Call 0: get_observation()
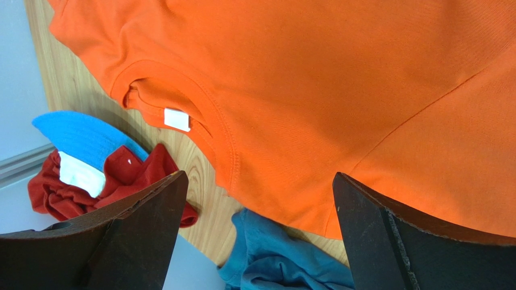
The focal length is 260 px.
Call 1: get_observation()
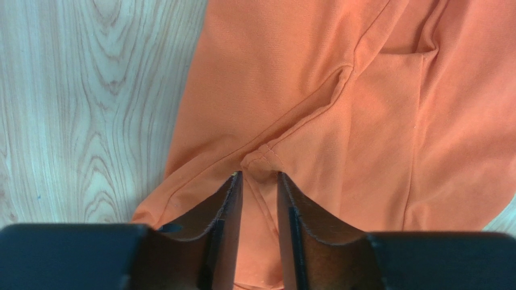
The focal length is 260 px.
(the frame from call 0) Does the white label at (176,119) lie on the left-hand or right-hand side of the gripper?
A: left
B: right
A
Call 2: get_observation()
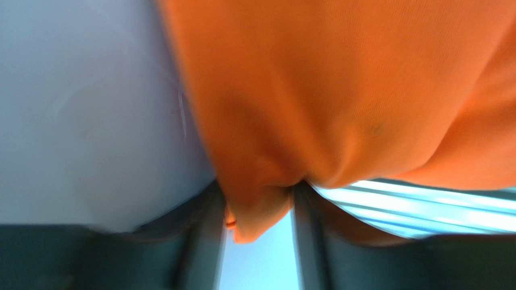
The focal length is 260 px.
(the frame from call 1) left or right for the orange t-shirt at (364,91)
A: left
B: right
B
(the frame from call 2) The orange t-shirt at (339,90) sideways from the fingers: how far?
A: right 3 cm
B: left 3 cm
A
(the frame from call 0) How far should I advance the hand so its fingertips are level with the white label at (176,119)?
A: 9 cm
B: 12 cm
B
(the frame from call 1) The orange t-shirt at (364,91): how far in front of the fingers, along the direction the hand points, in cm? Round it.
4 cm.
